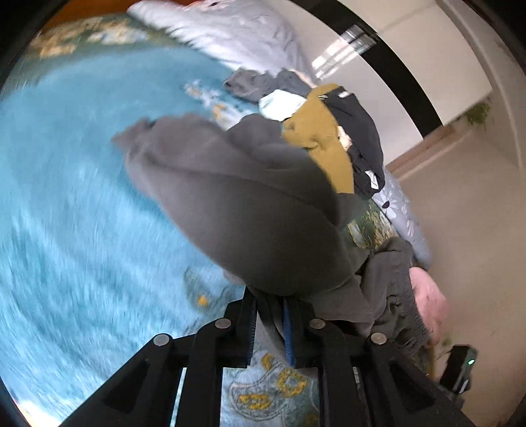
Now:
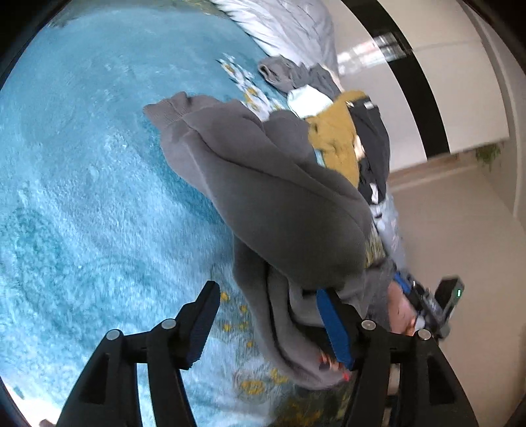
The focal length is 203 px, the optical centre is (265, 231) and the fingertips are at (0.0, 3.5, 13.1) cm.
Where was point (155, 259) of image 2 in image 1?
[126, 266]
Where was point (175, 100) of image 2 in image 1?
[136, 126]
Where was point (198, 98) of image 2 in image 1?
[158, 121]
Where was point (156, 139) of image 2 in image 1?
[123, 163]
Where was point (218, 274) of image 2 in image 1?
[195, 277]
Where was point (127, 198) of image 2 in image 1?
[98, 215]
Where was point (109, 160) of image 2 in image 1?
[83, 186]
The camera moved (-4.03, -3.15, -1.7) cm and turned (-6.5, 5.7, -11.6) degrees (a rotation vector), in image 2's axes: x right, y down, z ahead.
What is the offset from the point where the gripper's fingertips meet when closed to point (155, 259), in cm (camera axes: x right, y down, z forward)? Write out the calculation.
Match in image 1: (126, 266)
Lens distortion: too large to triangulate
Depth ≈ 13.6 cm
Right of the camera ≈ -8.3 cm
Down from the camera ≈ 2.1 cm
From the fingertips = (right, down, depth) - fingertips = (-8.3, 2.1, 13.6) - (0.0, 3.5, 13.1) = (-8.3, -1.4, 0.5) cm
Between the fingers? no
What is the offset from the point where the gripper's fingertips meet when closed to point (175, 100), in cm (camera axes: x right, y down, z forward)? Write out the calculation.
Match in image 1: (136, 126)
Lens distortion: too large to triangulate
Depth ≈ 15.5 cm
Right of the camera ≈ -8.9 cm
Down from the camera ≈ -13.0 cm
From the fingertips = (right, down, depth) - fingertips = (-8.9, -13.0, 15.5) - (0.0, 3.5, 13.1) = (-8.9, -16.5, 2.4) cm
Between the fingers? no
